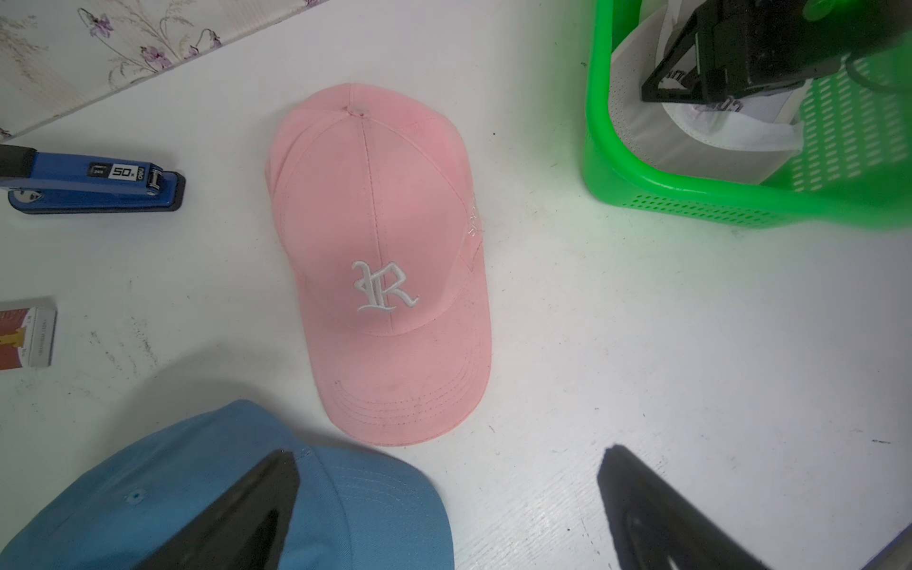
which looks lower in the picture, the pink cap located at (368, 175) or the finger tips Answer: The finger tips.
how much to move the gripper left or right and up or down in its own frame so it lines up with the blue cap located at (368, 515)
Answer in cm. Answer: 5.9 cm left and 15.6 cm down.
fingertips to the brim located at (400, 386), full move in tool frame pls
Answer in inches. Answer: 1.5 in left, 3.5 in down and 4.8 in forward.
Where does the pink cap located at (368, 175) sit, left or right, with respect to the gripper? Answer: Left.
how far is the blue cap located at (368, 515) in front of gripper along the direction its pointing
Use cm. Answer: 7.2 cm.
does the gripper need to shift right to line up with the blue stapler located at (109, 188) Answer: No.
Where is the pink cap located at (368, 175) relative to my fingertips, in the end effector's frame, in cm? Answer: 5.1 cm left, 5.3 cm up and 14.5 cm forward.
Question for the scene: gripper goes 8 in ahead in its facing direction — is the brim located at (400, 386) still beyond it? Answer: No.
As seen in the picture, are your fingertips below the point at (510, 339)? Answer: Yes.
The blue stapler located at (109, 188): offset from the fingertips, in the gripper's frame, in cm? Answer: 29.7 cm left, 3.0 cm up and 22.1 cm forward.
